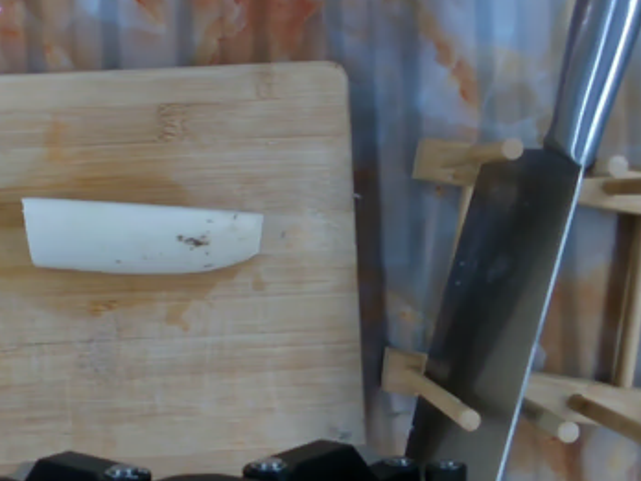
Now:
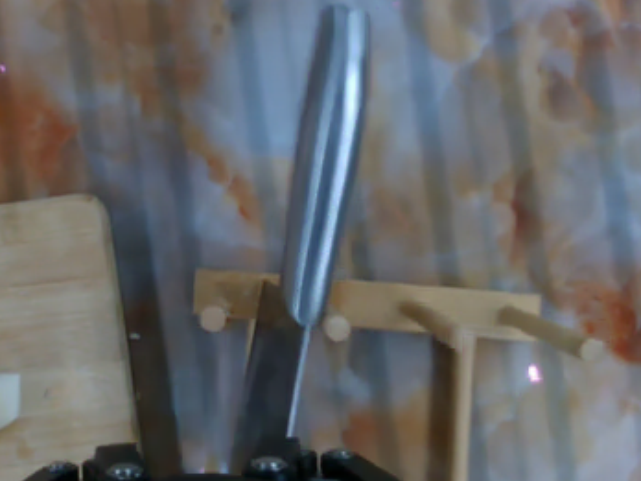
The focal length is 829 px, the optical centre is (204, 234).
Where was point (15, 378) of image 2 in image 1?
[260, 218]
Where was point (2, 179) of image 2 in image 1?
[250, 44]
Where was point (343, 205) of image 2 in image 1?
[620, 68]
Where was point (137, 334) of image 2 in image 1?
[358, 194]
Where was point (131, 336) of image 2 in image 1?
[355, 194]
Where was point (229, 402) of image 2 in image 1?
[434, 261]
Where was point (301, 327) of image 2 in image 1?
[577, 166]
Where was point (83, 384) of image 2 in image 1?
[318, 229]
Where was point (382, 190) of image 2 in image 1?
hidden
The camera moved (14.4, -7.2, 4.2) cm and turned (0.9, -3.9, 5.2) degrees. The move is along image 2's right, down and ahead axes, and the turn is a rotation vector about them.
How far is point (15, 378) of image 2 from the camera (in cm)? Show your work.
Match in image 1: (260, 218)
Lens distortion: small
Without the rotation = (260, 218) rotated by (-0.9, 3.9, -5.2) degrees = (316, 223)
Parallax in x = 316 - 15 = 301 px
Pixels from centre = 316 - 204 = 112 px
Depth = (focal length × move right - pixels from centre × move ahead) / parallax = (829 × 14.4 - 112 × 4.2) / 301 = (11937.6 - 470.4) / 301 = 11467.2 / 301 = 38.1 cm
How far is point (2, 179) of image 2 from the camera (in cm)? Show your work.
Match in image 1: (250, 44)
Lens distortion: small
Without the rotation = (250, 44) rotated by (-0.9, 3.9, -5.2) degrees = (290, 51)
Parallax in x = 290 - 2 = 288 px
Pixels from centre = 290 - 204 = 86 px
Depth = (focal length × move right - pixels from centre × move ahead) / parallax = (829 × 14.4 - 86 × 4.2) / 288 = (11937.6 - 361.2) / 288 = 11576.4 / 288 = 40.2 cm
